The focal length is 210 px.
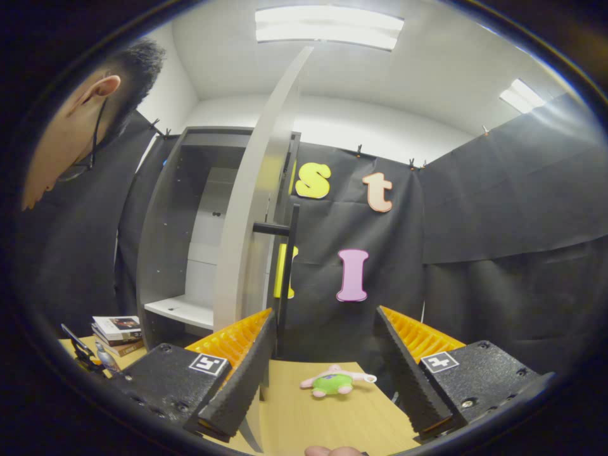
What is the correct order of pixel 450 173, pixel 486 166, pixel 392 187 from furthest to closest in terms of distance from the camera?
pixel 392 187 > pixel 450 173 > pixel 486 166

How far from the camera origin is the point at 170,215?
614mm

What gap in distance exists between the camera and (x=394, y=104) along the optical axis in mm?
1547

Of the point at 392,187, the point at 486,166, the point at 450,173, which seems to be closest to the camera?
the point at 486,166

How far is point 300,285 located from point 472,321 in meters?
0.879

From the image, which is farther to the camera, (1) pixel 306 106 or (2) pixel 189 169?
(1) pixel 306 106

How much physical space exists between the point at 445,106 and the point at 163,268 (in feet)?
8.357

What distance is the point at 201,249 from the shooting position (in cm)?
78.9

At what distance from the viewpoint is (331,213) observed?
1175 mm

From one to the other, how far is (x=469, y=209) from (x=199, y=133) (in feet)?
4.092

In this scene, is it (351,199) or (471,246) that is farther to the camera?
(351,199)

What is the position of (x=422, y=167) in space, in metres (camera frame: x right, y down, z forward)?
(0.818, -0.490, 1.193)

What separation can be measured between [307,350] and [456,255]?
93.8cm

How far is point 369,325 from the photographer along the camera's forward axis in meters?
0.925

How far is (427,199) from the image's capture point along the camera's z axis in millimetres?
1099

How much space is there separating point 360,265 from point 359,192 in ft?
1.694

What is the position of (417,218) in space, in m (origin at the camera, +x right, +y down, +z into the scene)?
(0.696, -0.069, 1.123)

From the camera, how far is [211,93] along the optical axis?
153.3 centimetres

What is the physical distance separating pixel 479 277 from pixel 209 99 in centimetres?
270.9

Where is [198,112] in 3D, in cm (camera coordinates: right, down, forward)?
(-107.1, -128.9, 150.8)

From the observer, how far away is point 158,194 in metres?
0.516

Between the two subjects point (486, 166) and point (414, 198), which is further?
point (414, 198)

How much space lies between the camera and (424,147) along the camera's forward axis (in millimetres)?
1384
